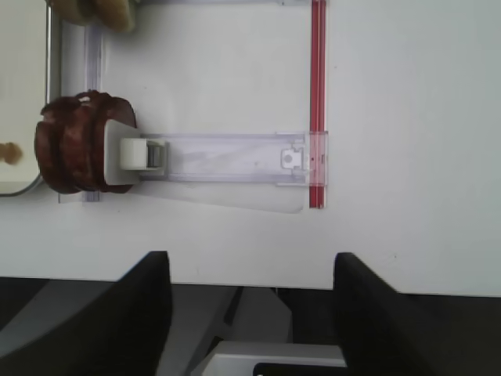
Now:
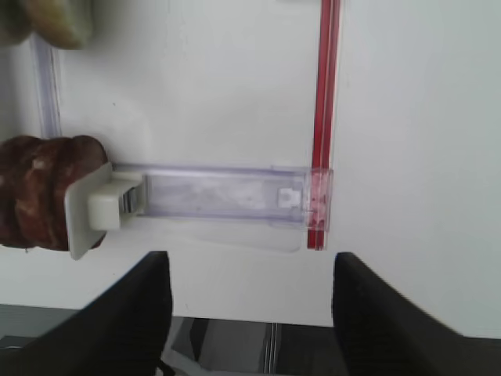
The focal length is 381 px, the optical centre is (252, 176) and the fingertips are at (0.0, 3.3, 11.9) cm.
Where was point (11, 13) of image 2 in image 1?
out of view
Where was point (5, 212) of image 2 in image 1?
[51, 143]
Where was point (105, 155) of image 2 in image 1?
[135, 121]
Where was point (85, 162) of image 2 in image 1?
[121, 115]
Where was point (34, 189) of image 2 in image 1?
[80, 118]
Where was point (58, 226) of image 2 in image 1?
[94, 155]
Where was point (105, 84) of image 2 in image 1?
[140, 70]
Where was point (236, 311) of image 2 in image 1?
[244, 275]
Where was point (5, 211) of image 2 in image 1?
[52, 142]
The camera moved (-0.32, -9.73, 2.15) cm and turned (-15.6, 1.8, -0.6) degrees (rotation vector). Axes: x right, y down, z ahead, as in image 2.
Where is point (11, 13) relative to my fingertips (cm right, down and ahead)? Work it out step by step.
Same point in image 1: out of view, so can't triangulate
Depth ≈ 16.5 cm
Right of the camera = (x - centre x) × depth / focal length = (11 - 252) × 16.5 / 381 = -10.4 cm
Down from the camera = (y - centre y) × depth / focal length = (13 - 176) × 16.5 / 381 = -7.1 cm
Offset = (right, down, depth) - fingertips = (-10.4, -7.1, 16.5) - (0.0, 3.3, 11.9) = (-10.4, -10.4, 4.6) cm
Between the fingers? no
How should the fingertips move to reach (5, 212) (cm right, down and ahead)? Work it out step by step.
Same point in image 1: (51, 143)
Lens distortion: small
Without the rotation = (51, 143) rotated by (15.6, -1.8, 0.6) degrees = (22, 29)
Disparity in y = 29 - 212 = -183 px
Pixels from centre = 29 - 176 = -147 px
Depth = (focal length × move down - pixels from centre × move ahead) / disparity = (381 × (-9.73) - (-147) × 2.15) / (-183) = (-3707.13 - (-316.05)) / (-183) = -3391.08 / (-183) = 18.5 cm
Right of the camera = (x - centre x) × depth / focal length = (5 - 252) × 18.5 / 381 = -12.0 cm
Down from the camera = (y - centre y) × depth / focal length = (212 - 176) × 18.5 / 381 = 1.7 cm
Offset = (right, down, depth) - fingertips = (-12.0, 1.7, 18.5) - (0.0, 3.3, 11.9) = (-12.0, -1.6, 6.6) cm
Between the fingers? no
